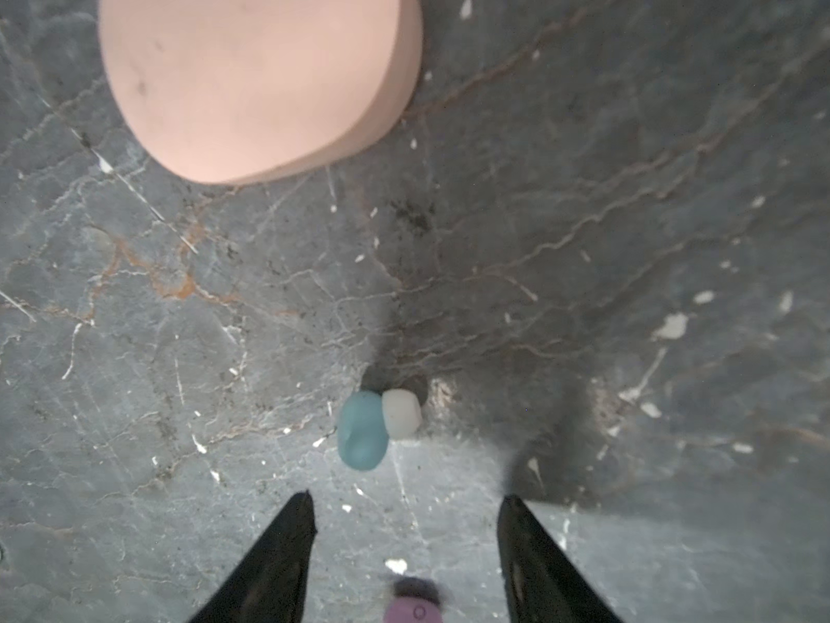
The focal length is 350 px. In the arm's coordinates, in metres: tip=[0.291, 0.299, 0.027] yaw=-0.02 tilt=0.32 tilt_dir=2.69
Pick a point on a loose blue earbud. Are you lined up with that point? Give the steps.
Loose blue earbud: at (361, 431)
Where the gripper would land: (418, 469)
Gap right in the image ~ -0.011 m
Gap up in the image ~ 0.021 m
Image right, in the arm's axes = (cos(yaw), sin(yaw)) = (cos(-0.02), sin(-0.02)) = (1.000, -0.020)
Image up, in the arm's axes = (-sin(yaw), cos(yaw)) = (0.020, 1.000)
Move = gap right * image right + gap up * image up = -0.011 * (1.000, -0.020) + 0.021 * (0.020, 1.000) = (-0.011, 0.021) m
Target = tip + move = (0.291, 0.299) + (-0.011, 0.021) = (0.280, 0.320) m
Length of the move = sqrt((-0.011)**2 + 0.021**2) = 0.024 m
Lined up (within 0.02 m)? 0.024 >= 0.02, so no
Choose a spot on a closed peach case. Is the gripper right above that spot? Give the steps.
Closed peach case: at (253, 86)
Where the gripper would land: (418, 469)
Gap right in the image ~ -0.023 m
Gap up in the image ~ 0.094 m
Image right, in the arm's axes = (cos(yaw), sin(yaw)) = (cos(-0.02), sin(-0.02)) = (1.000, -0.020)
Image up, in the arm's axes = (-sin(yaw), cos(yaw)) = (0.020, 1.000)
Move = gap right * image right + gap up * image up = -0.023 * (1.000, -0.020) + 0.094 * (0.020, 1.000) = (-0.021, 0.094) m
Target = tip + move = (0.291, 0.299) + (-0.021, 0.094) = (0.270, 0.393) m
Length of the move = sqrt((-0.021)**2 + 0.094**2) = 0.096 m
Lined up (within 0.02 m)? 0.096 >= 0.02, so no
